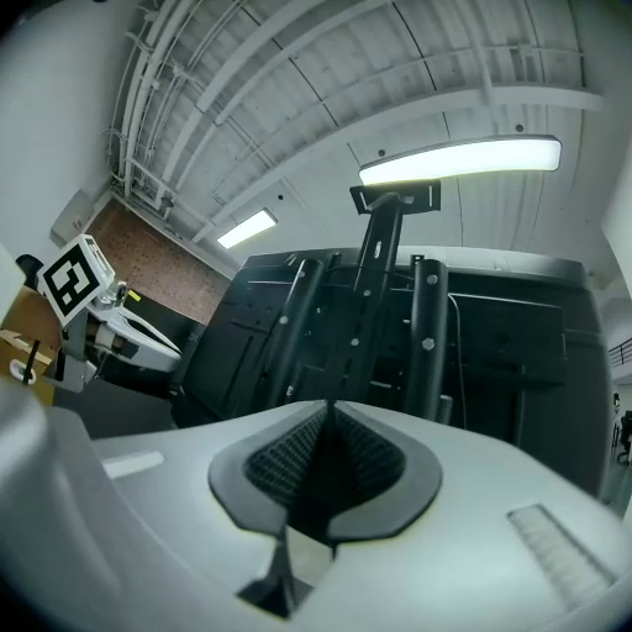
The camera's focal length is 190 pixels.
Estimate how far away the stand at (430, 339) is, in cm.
22.7
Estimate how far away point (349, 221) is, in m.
1.87
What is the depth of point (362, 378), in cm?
25.5
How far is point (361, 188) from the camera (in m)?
0.47
